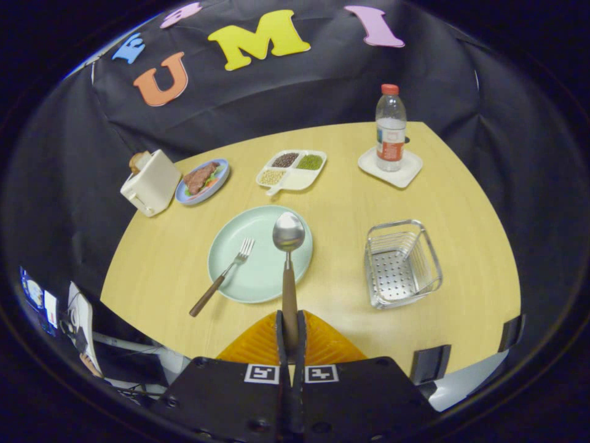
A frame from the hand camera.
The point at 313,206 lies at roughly 16 in from the camera.
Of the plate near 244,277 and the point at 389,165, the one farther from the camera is the point at 389,165.
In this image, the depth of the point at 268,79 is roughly 22 in.
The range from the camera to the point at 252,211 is 16 in.
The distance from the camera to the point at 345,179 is 17 in.
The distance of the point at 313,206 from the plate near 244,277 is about 8 in.
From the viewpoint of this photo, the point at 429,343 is 7 in away.
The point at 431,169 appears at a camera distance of 15 in.
